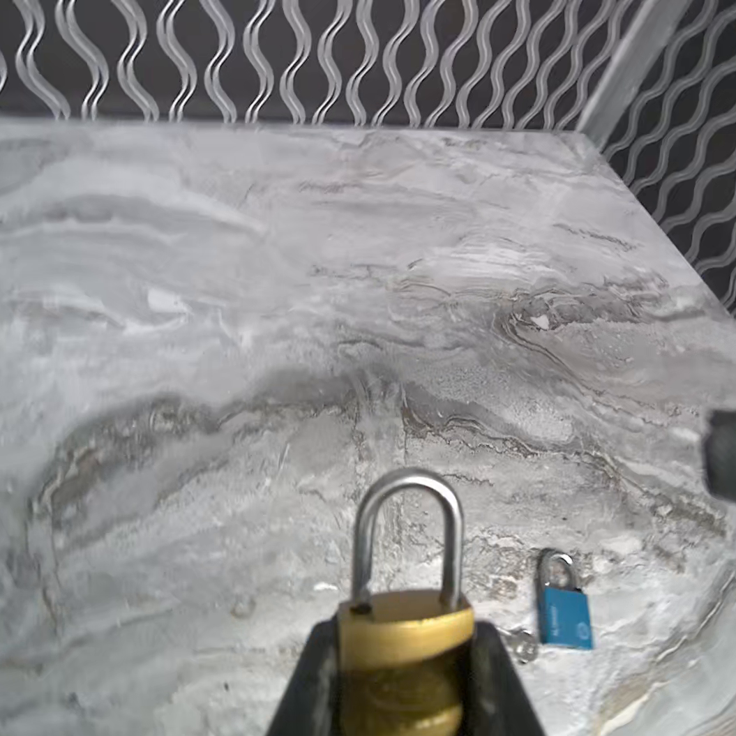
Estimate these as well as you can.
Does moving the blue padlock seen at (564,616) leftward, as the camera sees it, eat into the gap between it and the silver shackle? yes
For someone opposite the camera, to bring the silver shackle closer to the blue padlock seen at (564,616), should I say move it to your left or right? left
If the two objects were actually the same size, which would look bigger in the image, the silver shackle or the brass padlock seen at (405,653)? the brass padlock
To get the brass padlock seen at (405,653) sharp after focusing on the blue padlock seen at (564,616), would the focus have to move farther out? no
